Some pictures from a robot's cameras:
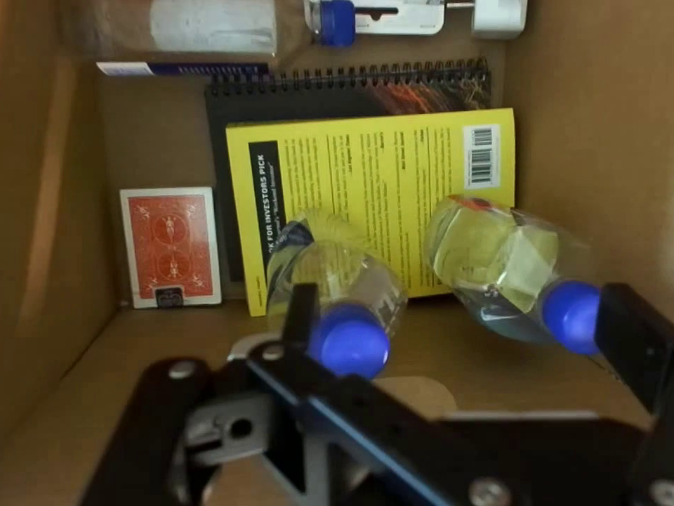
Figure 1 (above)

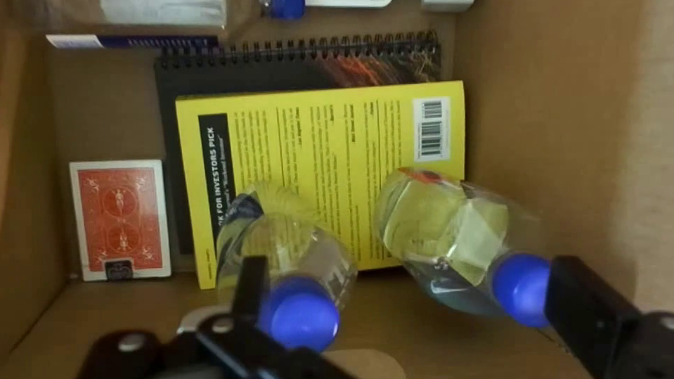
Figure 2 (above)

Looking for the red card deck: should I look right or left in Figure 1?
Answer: left
